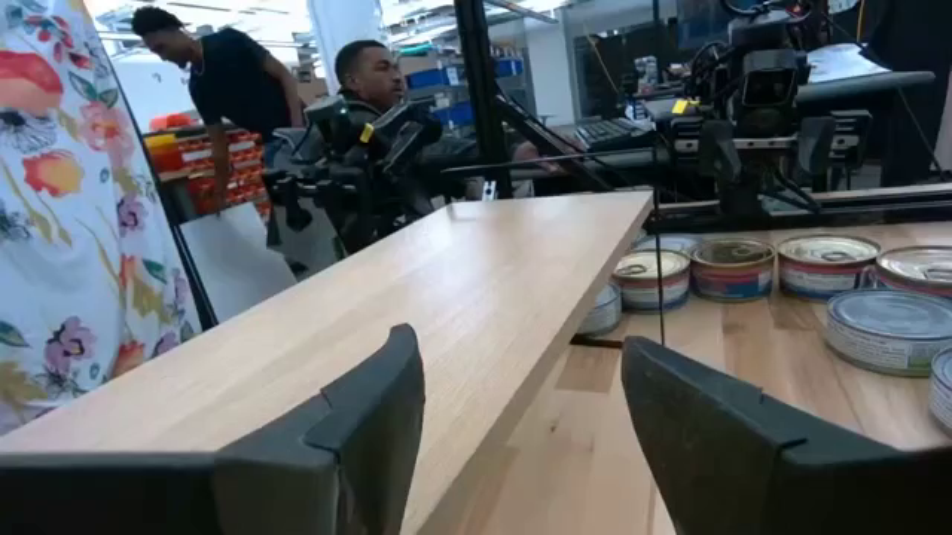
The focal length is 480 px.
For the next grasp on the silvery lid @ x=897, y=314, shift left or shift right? Right
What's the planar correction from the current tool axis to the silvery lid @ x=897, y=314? Right by 0.302 meters / down by 0.103 meters
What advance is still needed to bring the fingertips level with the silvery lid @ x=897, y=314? 0.231 meters
